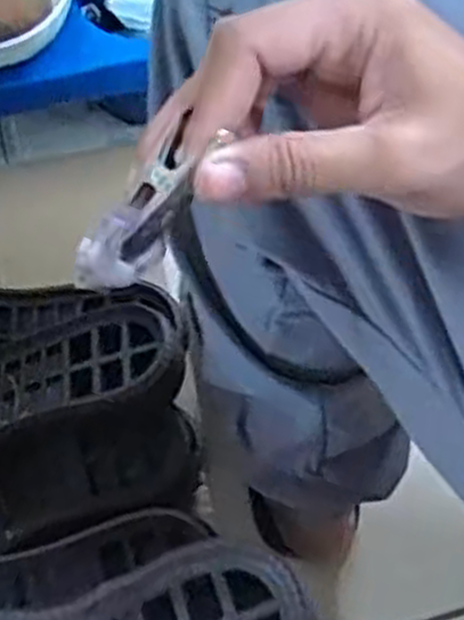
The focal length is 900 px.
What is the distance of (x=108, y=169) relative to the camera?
0.730m

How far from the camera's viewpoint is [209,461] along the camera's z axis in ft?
2.205

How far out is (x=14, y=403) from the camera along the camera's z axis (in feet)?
1.967

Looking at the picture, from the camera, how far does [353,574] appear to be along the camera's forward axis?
655 mm

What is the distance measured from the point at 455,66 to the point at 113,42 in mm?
422

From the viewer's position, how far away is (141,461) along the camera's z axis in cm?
61.0

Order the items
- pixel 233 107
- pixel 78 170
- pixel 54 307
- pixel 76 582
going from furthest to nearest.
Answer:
pixel 78 170 > pixel 54 307 > pixel 76 582 > pixel 233 107

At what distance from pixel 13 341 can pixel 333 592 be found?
28.6 centimetres

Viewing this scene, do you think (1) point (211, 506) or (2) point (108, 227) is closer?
(2) point (108, 227)

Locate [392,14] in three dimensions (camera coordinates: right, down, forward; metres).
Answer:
(0.047, -0.086, 0.258)

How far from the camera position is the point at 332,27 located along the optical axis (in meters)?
0.254

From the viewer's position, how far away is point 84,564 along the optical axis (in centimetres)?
56.1

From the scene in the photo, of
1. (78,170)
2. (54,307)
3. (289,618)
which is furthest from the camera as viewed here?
(78,170)

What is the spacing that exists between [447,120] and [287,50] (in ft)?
0.161

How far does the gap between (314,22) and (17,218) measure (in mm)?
497

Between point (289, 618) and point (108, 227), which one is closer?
point (108, 227)

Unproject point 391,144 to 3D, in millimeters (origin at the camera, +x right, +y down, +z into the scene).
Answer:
(44, -46, 249)

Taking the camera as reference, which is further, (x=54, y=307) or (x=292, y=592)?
(x=54, y=307)

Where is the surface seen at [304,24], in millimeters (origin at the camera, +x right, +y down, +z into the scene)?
(21, -81, 253)

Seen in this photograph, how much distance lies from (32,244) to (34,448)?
0.173m

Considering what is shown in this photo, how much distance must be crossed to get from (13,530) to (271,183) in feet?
1.384

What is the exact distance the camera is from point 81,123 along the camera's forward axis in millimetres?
770

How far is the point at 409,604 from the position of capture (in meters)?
0.654
